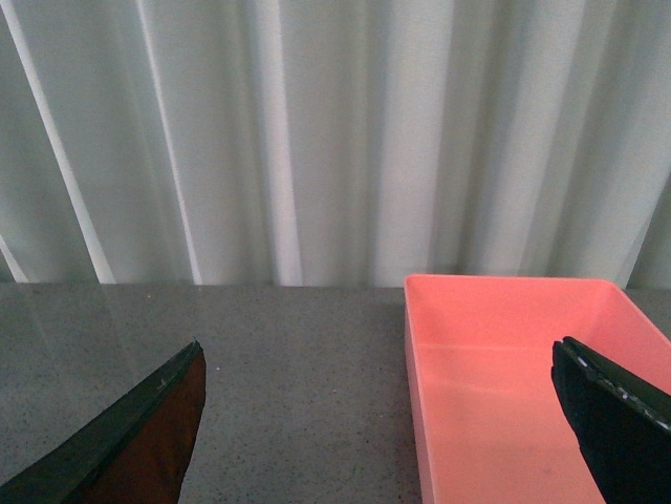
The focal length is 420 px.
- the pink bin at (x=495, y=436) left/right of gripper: right
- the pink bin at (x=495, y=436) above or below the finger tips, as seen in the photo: below
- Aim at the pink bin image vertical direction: down
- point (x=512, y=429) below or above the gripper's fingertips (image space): below
